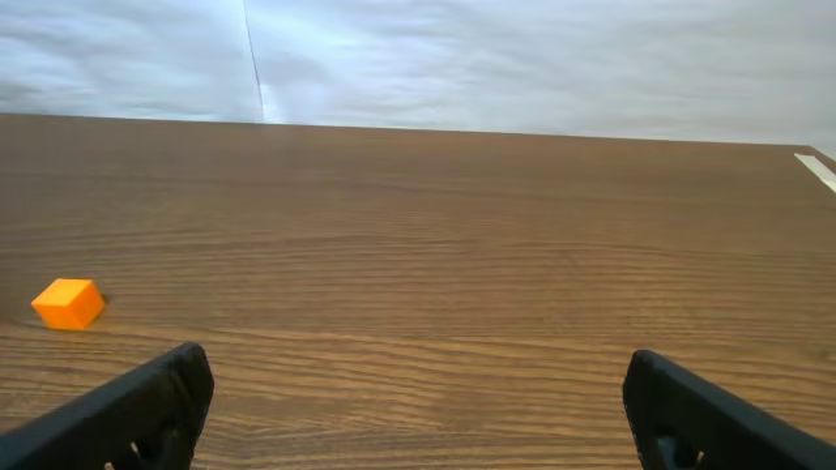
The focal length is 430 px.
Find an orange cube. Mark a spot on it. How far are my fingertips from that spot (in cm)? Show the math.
Where the fingertips would meet: at (417, 370), depth: about 9.9 cm
Orange cube: at (68, 304), depth: about 30.0 cm
Ahead = object depth - fingertip depth = 30.0 - 9.9 = 20.1 cm
Right of the fingertips: about -24.6 cm
Down from the fingertips: about 1.6 cm
Straight-line distance = sqrt(ahead^2 + right^2 + down^2) = sqrt(20.1^2 + (-24.6)^2 + 1.6^2) = 31.8 cm
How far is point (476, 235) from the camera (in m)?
0.426
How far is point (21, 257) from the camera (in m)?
0.374
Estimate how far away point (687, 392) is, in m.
0.079
